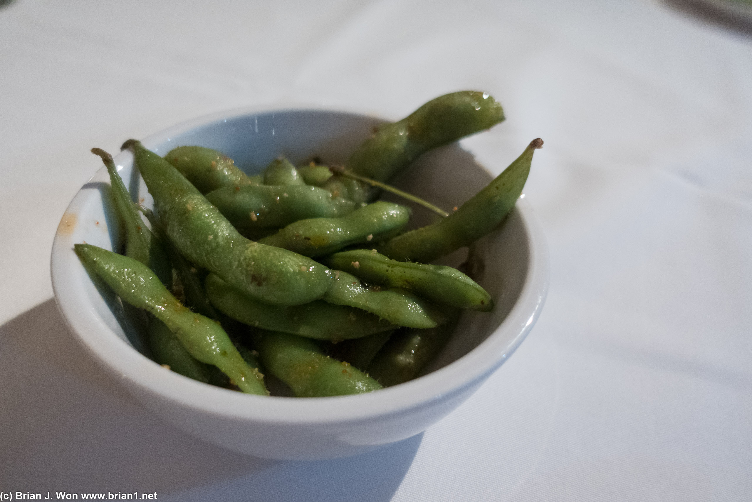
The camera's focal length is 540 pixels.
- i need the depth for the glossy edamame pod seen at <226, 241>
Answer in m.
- approx. 0.136 m
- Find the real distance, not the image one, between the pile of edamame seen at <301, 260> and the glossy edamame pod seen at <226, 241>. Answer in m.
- approx. 0.021 m
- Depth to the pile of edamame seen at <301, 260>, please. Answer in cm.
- approx. 13.3 cm
